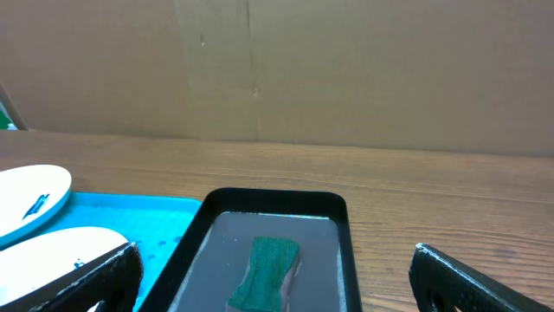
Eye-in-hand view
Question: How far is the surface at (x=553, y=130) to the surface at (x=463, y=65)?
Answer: 21.6 centimeters

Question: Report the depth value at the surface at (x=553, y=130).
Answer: 52.1 centimeters

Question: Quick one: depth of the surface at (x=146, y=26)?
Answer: 57.8 centimeters

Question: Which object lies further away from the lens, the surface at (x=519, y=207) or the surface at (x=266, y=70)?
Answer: The surface at (x=266, y=70)

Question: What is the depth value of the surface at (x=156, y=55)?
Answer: 60.4 centimeters

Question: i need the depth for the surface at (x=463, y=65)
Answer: 50.0 centimeters

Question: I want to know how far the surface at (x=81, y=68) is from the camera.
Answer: 66.4 centimeters

